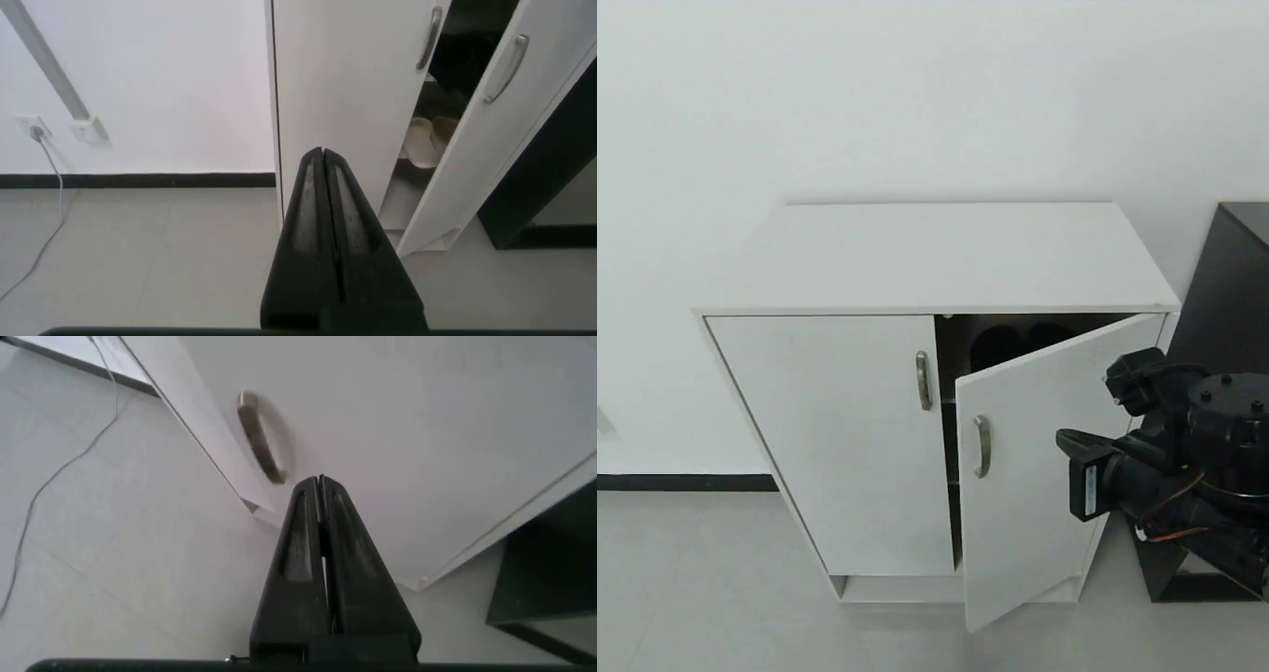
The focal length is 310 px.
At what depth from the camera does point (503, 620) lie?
2.232 ft

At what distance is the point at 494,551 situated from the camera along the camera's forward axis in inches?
32.52

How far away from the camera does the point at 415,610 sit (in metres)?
0.797
